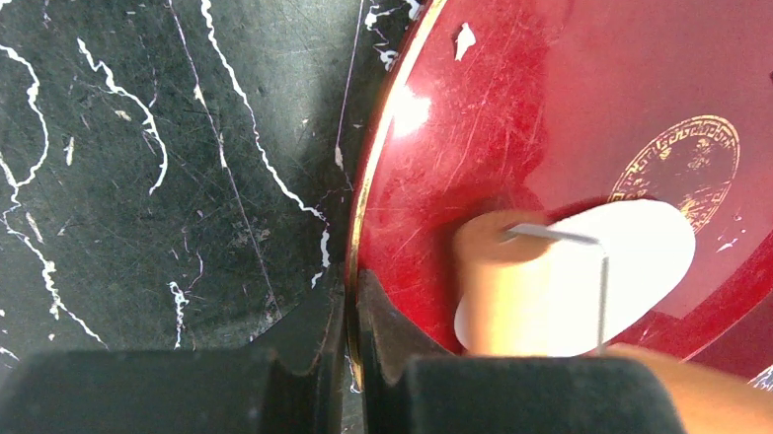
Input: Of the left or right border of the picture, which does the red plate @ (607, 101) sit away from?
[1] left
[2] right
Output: [1]
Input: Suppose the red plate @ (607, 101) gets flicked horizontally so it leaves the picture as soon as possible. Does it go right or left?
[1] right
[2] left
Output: [1]
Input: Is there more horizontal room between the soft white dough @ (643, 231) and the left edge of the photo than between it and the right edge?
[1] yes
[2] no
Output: [1]
